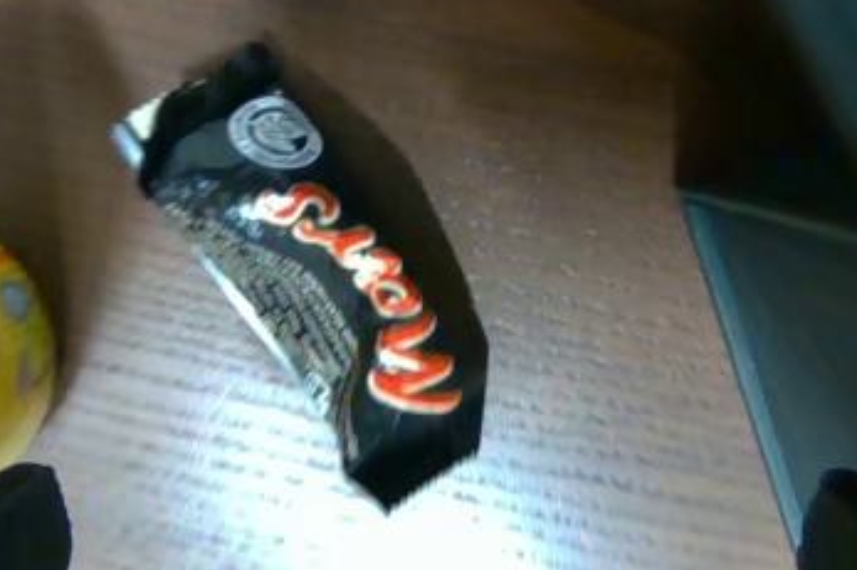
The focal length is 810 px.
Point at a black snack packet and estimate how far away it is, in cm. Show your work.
Pixel: (319, 240)
Opposite edges: (199, 76), (470, 450)
Apparent span = √((470 − 199)² + (450 − 76)²) = 462 px
Real span ≈ 8.1 cm
Depth = focal length × real span ÷ apparent span = 810 × 8.1 ÷ 462 = 14.2 cm
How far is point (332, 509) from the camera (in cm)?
15.9
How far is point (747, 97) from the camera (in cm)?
14.5
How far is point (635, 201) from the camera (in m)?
0.149
